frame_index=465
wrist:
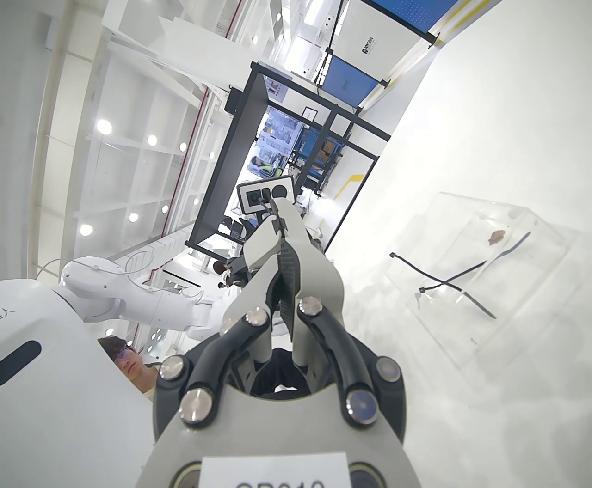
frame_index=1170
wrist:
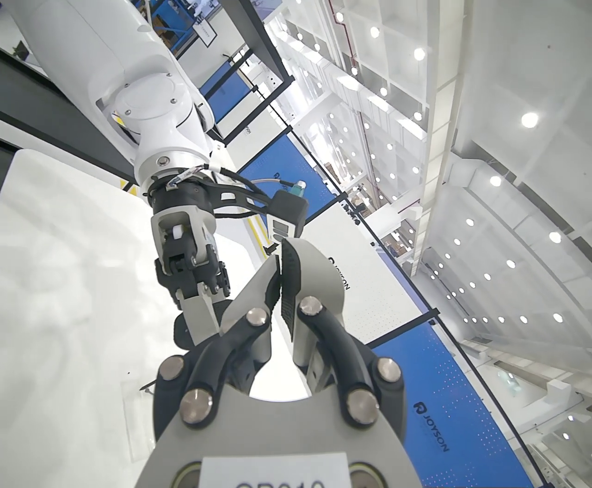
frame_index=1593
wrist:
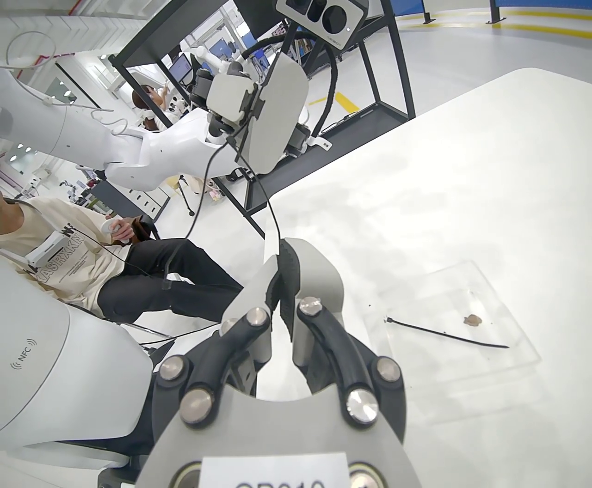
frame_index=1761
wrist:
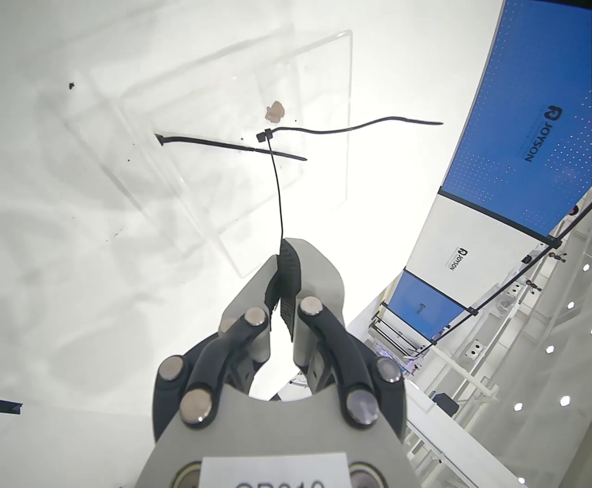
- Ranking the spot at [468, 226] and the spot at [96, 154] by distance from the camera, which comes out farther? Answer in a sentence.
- The spot at [468, 226] is further.
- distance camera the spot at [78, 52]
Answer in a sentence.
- The spot at [78, 52] sits about 7.9 cm away.
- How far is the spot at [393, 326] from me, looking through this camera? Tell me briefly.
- Approximately 472.0 cm.
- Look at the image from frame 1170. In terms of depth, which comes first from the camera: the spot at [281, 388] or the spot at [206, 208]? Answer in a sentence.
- That's the spot at [206, 208].
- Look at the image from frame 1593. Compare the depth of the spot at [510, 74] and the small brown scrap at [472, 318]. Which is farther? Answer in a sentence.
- It would be the spot at [510, 74].
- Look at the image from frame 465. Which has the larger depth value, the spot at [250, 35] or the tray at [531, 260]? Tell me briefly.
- Looks like the spot at [250, 35].
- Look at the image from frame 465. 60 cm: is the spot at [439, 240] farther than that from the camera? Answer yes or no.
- No
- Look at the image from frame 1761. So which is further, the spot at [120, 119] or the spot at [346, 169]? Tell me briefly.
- The spot at [346, 169], by depth.
